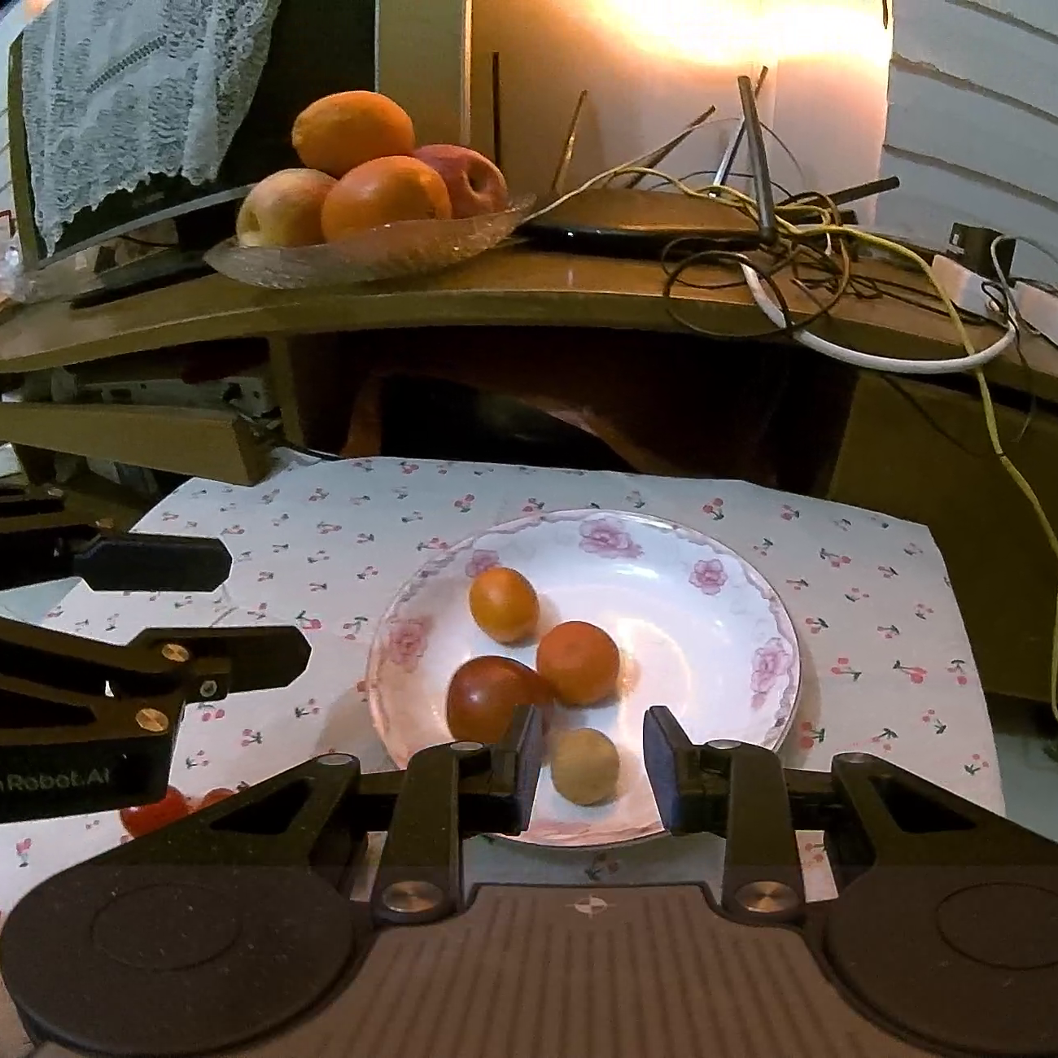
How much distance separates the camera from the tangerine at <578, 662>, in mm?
It's 246 millimetres away.
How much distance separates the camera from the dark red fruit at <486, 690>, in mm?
It's 222 millimetres away.
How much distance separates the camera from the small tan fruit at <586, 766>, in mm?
It's 213 millimetres away.
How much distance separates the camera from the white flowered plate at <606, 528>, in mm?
It's 316 millimetres away.
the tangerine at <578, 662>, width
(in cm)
I'd put it at 3.5 centimetres.
